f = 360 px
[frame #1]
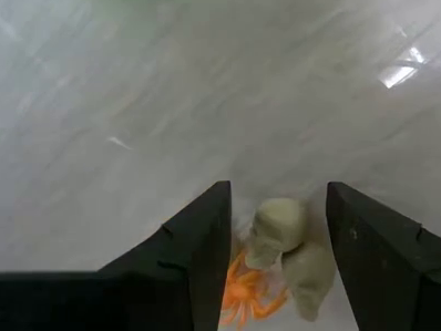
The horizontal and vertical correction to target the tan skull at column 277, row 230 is 1 mm left and 7 mm down.
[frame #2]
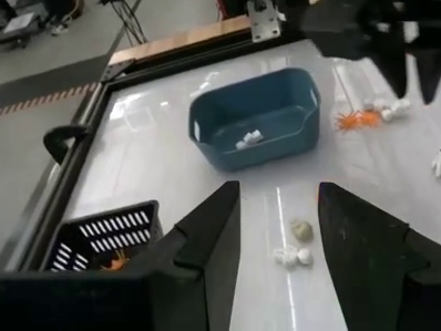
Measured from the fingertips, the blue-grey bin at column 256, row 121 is 376 mm away.
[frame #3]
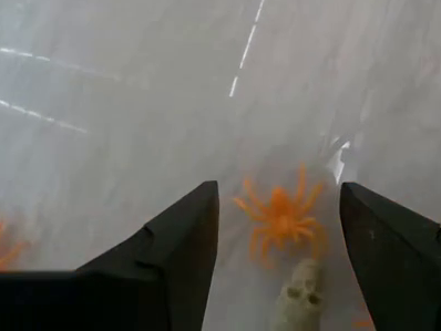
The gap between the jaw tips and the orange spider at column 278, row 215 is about 10 mm.
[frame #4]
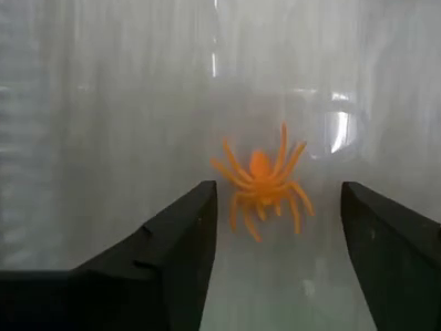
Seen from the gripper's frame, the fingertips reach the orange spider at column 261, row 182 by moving 6 mm left, 4 mm up and 2 mm forward.
